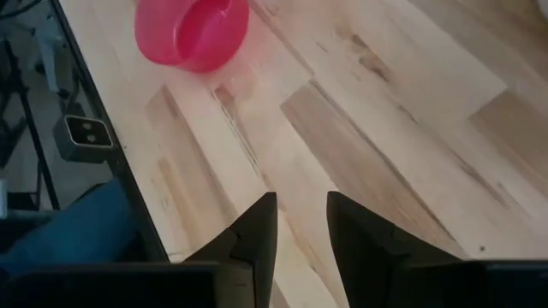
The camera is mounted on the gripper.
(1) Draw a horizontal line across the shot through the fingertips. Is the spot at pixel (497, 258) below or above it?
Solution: below
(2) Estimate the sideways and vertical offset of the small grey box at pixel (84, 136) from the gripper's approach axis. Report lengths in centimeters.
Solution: left by 22.5 cm, then down by 3.0 cm
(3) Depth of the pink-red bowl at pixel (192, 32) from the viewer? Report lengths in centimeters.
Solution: approximately 30.1 cm
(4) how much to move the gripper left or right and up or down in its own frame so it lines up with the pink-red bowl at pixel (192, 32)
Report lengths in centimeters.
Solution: left by 10.7 cm, then up by 7.6 cm
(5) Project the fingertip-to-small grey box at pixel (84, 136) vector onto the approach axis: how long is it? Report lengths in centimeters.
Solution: approximately 19.4 cm
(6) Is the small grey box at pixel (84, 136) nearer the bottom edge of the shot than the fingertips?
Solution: no
